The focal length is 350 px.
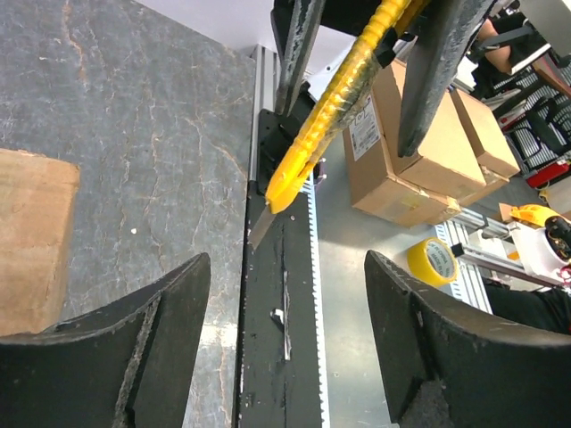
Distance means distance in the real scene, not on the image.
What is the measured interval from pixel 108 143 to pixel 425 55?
1.533 feet

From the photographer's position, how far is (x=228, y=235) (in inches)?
20.20

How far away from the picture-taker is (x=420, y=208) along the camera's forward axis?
68.2 cm

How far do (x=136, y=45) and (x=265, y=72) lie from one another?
263mm

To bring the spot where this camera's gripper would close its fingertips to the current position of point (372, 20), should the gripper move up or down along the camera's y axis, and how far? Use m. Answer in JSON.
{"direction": "up", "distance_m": 0.091}

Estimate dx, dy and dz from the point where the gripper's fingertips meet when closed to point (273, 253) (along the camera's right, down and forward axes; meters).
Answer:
(-0.025, 0.040, 0.387)

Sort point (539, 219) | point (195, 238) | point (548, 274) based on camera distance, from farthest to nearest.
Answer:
point (539, 219), point (548, 274), point (195, 238)

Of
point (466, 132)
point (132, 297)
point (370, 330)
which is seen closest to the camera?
point (132, 297)

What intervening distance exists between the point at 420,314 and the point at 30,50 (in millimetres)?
618

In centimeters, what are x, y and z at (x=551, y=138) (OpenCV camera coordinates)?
(254.9, -74.9, 337.6)

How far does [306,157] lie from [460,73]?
4.675 ft

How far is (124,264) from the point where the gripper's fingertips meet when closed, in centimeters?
33.5

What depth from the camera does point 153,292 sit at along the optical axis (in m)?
0.10

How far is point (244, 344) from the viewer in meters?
0.45

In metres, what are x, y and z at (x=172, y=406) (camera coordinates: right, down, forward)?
(-0.035, 0.057, 0.103)

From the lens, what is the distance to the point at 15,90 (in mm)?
447

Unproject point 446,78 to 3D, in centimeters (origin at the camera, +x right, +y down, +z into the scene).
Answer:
(5.0, -4.4, 11.1)

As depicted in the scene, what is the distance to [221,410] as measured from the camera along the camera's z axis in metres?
0.40

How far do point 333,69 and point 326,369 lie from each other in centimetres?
42.1

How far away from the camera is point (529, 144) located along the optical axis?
3.71 m

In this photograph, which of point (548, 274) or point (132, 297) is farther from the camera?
point (548, 274)

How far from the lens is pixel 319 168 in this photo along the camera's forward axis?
681 mm

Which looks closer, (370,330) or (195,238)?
(195,238)

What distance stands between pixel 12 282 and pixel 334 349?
1.403 ft

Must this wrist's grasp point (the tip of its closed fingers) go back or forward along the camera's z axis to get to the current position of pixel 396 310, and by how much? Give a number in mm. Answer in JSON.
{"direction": "back", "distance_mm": 45}

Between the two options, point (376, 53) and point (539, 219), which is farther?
point (539, 219)

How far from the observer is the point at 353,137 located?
0.74m
